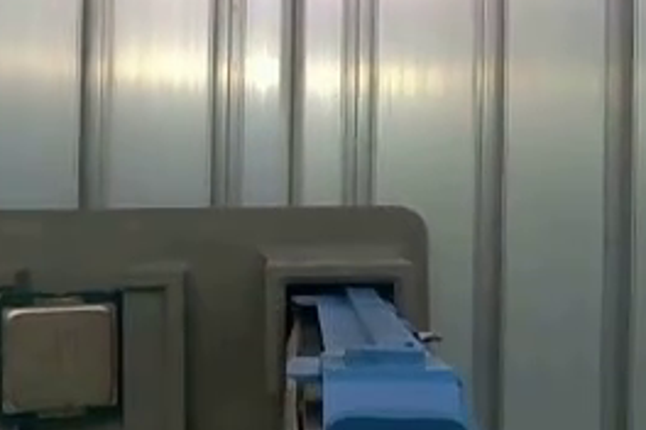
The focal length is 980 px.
Is the breadth of the small square silver chip smaller than 14 millimeters? (yes/no) -> no
What distance separates the small square silver chip from the camera? (Unit: mm) Tell me briefly. -> I'd estimate 275 millimeters.
